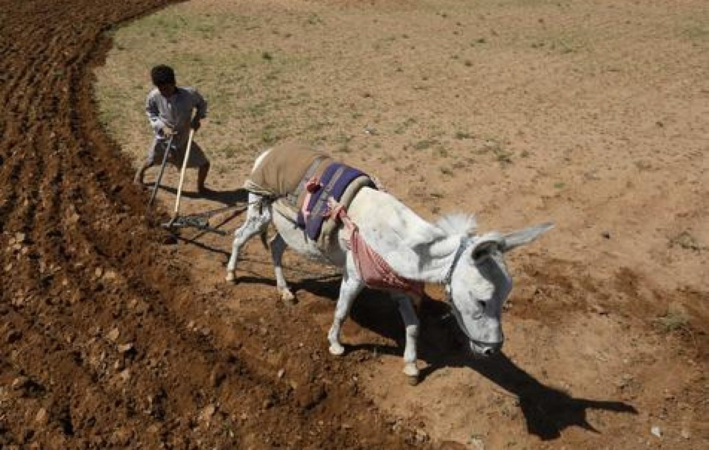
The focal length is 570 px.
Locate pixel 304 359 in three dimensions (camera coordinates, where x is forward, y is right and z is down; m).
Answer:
(5.69, -0.50, 1.35)

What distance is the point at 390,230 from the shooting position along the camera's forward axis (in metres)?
4.63

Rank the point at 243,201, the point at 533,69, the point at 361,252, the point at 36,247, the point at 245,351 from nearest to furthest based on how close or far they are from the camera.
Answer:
the point at 361,252 < the point at 245,351 < the point at 36,247 < the point at 243,201 < the point at 533,69

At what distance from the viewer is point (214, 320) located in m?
6.15

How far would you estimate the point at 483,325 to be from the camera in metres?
4.27

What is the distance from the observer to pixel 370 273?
16.0 ft

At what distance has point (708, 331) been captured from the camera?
21.0 ft

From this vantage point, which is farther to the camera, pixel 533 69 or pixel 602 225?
pixel 533 69

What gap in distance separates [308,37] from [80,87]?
7.64 meters

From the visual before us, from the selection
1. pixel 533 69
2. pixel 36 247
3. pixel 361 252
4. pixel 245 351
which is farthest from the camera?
pixel 533 69

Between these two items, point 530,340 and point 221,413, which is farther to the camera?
point 530,340

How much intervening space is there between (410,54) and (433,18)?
5.13m

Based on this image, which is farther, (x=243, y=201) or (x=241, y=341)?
(x=243, y=201)

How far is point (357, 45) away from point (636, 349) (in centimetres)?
1361

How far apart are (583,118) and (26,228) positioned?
10687mm

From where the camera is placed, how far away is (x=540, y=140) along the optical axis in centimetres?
1112

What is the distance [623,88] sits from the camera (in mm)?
14258

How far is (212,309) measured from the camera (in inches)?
249

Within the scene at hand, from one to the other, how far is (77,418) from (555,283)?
5.46m

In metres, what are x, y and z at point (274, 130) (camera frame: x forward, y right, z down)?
(11.11, -1.57, -1.84)

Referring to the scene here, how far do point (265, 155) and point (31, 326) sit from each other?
3.03 meters

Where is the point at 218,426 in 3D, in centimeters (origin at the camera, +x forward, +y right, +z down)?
(497, -119, 177)

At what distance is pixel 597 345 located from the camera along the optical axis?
6160mm
